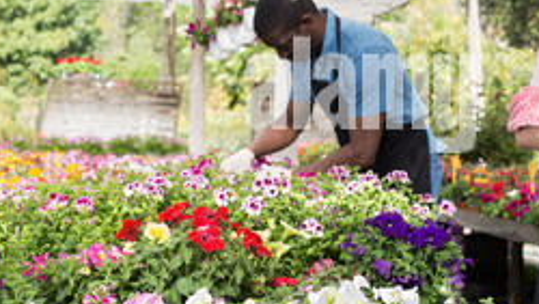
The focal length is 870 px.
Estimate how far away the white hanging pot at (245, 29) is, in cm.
704.5
